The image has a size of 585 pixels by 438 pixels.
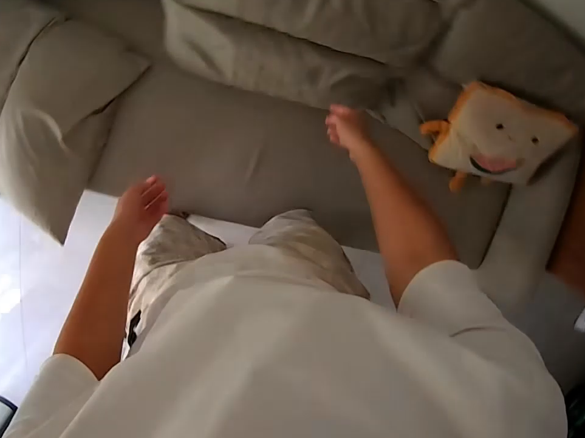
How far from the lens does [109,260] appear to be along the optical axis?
482 millimetres

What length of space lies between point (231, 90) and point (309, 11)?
35.9 centimetres

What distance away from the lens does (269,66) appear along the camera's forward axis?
776mm

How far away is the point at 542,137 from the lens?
31.55 inches

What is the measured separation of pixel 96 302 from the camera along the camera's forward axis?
18.07 inches

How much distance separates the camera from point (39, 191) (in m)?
0.85

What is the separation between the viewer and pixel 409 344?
273 millimetres

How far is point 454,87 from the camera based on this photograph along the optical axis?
841mm

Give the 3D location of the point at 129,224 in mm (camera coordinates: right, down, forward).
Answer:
(-243, 11, 525)

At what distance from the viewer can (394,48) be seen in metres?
0.71

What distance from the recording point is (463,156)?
95.0 cm

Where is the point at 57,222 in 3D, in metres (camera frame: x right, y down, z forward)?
(-0.661, 0.018, 0.915)

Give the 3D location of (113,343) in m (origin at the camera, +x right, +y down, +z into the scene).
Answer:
(-0.244, 0.181, 0.463)

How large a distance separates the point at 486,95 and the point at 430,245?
52.3cm
